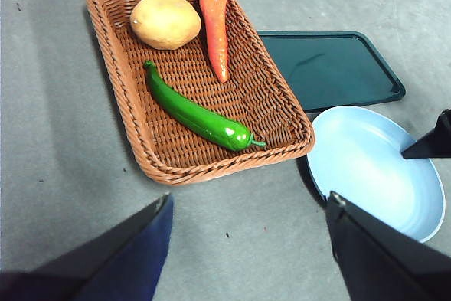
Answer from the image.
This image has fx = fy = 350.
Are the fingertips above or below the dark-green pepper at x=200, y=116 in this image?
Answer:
below
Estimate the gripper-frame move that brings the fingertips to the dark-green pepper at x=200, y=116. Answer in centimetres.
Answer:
left by 5.3 cm; down by 4.0 cm; forward by 23.9 cm
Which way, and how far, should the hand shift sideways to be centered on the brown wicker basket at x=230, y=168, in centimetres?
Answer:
left by 1.9 cm
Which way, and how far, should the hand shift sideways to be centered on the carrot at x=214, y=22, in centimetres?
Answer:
left by 4.7 cm
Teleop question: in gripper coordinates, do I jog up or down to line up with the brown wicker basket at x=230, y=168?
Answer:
down
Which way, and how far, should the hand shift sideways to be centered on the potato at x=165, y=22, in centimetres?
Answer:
left by 9.9 cm
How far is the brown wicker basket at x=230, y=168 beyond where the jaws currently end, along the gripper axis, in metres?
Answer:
~0.177 m
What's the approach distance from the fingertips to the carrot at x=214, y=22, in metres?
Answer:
~0.352 m
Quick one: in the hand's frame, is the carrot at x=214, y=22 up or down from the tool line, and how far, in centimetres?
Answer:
up by 4.9 cm
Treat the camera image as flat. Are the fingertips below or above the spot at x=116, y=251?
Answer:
above
